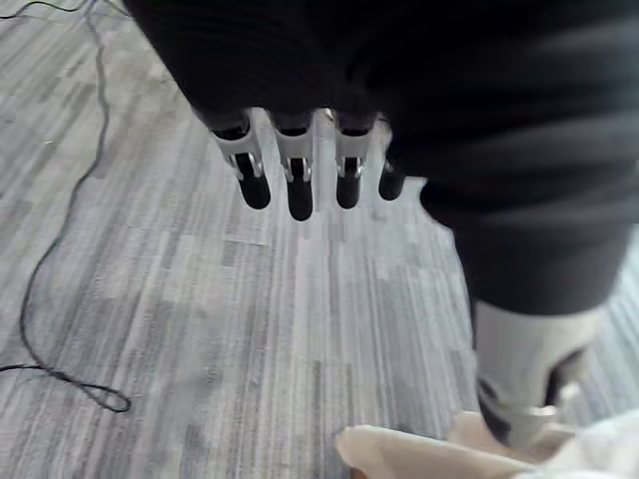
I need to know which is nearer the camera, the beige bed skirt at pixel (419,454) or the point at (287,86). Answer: The nearer one is the point at (287,86).
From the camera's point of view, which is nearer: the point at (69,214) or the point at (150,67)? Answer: The point at (69,214) is the nearer one.
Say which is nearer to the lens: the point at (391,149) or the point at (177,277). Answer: I'd say the point at (391,149).
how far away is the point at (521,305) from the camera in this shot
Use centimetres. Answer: 6.4 cm or so.
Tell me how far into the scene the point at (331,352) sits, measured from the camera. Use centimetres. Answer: Approximately 65.9 cm.
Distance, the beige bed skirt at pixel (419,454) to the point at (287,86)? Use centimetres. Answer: Best guess: 41.5 cm.
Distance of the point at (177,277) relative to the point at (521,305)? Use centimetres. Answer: My estimate is 68.6 cm.
